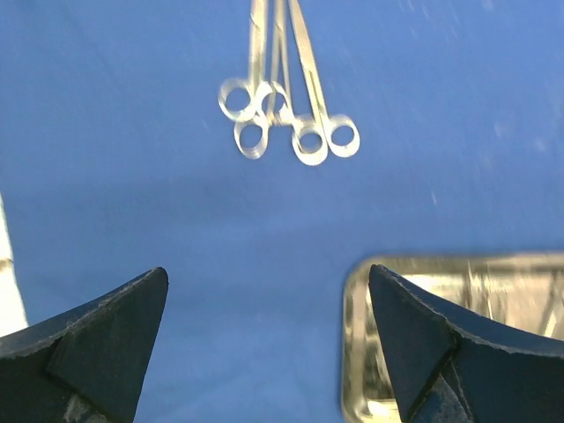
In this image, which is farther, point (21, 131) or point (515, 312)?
point (515, 312)

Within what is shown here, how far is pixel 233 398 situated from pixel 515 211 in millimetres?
293

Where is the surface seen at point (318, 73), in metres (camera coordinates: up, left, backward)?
(0.110, -0.024, -0.266)

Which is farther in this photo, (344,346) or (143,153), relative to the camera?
(344,346)

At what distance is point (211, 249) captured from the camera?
279mm

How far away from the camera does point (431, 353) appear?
8.8 centimetres

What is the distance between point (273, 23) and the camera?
10.19 inches

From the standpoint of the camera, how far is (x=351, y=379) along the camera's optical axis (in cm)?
30.3

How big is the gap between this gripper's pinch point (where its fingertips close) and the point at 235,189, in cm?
13.7

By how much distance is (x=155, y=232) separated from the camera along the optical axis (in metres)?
0.28

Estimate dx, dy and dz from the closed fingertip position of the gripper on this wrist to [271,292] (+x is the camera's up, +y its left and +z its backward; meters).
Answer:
(-0.041, 0.005, -0.139)

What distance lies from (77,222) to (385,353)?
0.25 metres

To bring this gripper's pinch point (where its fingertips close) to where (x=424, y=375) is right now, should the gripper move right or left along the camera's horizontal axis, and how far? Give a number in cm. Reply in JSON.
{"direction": "right", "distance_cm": 4.5}

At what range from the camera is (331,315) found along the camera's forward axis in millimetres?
293

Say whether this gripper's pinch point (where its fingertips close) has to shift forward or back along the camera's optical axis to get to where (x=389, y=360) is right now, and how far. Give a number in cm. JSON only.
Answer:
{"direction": "back", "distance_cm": 2.6}

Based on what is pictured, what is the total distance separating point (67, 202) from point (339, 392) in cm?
28.0

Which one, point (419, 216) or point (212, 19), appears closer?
point (212, 19)

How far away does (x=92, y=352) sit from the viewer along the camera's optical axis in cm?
8.9

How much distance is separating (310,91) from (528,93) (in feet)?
0.59

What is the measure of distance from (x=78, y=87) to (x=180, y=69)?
0.08 meters

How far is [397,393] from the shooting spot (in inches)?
4.46

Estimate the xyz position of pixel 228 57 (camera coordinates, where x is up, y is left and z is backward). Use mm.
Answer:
(120, 45, -261)

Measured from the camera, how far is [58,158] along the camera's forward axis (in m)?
0.26

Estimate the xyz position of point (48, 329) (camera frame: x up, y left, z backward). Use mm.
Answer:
(-28, 59, -84)

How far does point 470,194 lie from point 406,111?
0.09 meters
